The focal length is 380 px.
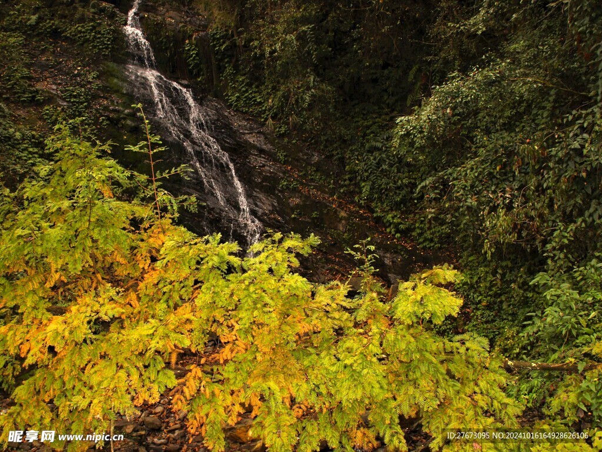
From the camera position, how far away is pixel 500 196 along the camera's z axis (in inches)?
310

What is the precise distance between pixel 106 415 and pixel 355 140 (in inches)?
444

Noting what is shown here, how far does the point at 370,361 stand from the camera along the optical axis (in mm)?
2648

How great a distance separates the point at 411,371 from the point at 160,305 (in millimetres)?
1999

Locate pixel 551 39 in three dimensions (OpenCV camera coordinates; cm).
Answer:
(486, -361, 737)

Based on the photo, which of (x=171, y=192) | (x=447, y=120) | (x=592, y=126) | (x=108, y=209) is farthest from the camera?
(x=171, y=192)

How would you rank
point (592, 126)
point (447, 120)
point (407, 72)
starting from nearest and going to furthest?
point (592, 126)
point (447, 120)
point (407, 72)

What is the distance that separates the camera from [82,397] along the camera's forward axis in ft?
9.54

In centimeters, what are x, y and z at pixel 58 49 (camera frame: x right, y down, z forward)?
(-851, -618, 1333)

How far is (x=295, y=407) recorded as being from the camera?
3.54m

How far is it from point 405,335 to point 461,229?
7.58 meters

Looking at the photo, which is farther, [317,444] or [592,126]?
[592,126]

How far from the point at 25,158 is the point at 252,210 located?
6.07 m

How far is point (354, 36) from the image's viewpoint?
1310 cm

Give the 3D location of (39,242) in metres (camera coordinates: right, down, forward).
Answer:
(-2.09, 0.13, 3.04)

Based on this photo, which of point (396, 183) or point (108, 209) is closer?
point (108, 209)

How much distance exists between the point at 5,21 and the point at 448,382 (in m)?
17.6

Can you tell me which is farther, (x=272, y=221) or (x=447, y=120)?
(x=272, y=221)

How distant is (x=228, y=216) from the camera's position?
11.0 m

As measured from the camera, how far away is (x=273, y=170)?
12594mm

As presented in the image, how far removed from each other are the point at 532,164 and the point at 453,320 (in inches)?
154

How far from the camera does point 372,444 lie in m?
3.99

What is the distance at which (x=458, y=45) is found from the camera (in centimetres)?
1050
